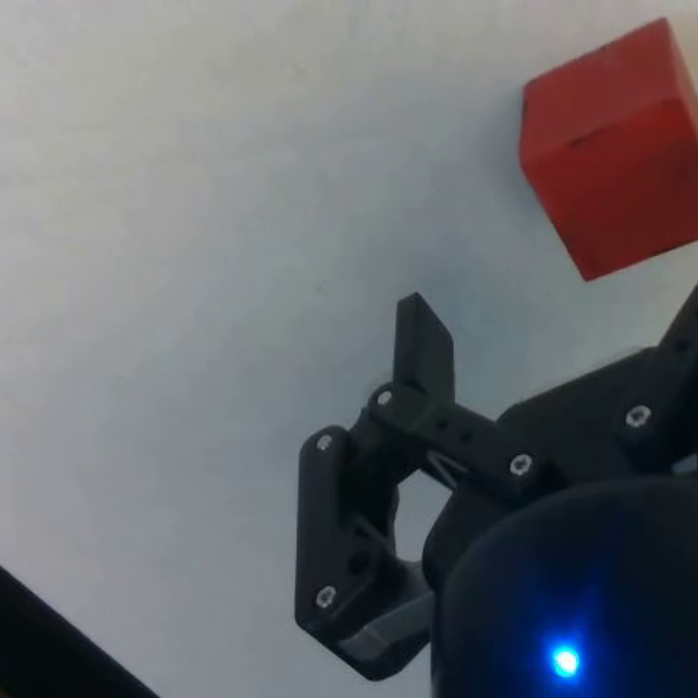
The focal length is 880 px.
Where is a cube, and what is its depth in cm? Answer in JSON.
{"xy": [621, 150], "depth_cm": 24.2}
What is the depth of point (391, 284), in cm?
35.3
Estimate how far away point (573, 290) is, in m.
0.347
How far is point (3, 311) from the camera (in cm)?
38.1
